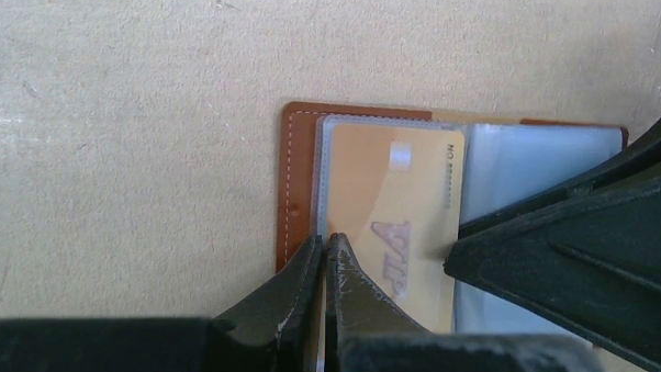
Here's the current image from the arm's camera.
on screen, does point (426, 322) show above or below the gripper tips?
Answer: below
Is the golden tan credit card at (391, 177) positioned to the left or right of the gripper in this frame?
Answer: right
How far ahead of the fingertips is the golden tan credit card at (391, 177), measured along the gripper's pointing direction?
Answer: 2.3 cm
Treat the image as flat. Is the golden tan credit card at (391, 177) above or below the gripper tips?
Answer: above
